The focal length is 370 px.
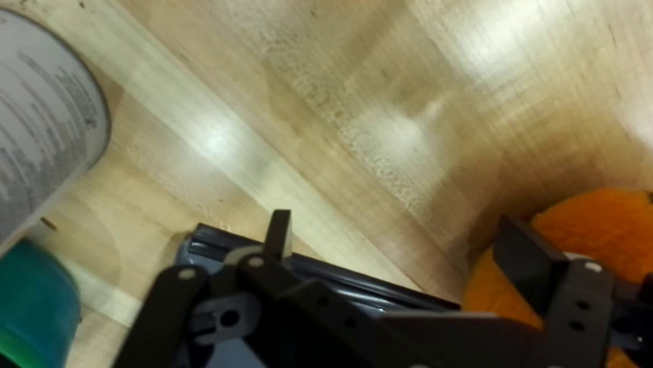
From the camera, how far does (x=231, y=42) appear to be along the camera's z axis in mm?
142

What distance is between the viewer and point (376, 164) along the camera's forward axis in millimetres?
172

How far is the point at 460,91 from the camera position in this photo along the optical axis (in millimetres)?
153

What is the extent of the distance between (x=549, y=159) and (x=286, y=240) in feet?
0.42

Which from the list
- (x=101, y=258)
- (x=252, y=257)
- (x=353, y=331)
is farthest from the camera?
(x=101, y=258)

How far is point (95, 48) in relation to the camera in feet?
0.47

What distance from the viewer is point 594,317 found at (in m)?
0.09

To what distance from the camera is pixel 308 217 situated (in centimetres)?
18.9

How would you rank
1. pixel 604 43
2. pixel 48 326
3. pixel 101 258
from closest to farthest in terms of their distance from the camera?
pixel 604 43 < pixel 48 326 < pixel 101 258

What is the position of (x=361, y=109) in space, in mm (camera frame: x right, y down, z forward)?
(15, -32, 157)

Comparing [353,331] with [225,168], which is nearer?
[353,331]

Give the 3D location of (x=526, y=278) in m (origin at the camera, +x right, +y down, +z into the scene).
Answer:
(0.073, 0.034, 0.137)

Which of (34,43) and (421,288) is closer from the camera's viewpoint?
(34,43)

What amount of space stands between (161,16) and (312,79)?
60mm

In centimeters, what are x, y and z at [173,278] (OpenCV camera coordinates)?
(-4.2, 2.5, 10.2)

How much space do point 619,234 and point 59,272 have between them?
257 millimetres

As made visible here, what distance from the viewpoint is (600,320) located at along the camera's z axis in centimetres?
8.6

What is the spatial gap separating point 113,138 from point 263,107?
0.222ft

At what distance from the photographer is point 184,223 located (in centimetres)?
18.9

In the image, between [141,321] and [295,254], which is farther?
[295,254]

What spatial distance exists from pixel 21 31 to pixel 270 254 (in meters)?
0.11

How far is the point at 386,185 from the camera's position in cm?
17.9

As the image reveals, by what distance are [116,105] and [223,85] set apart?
0.05 metres
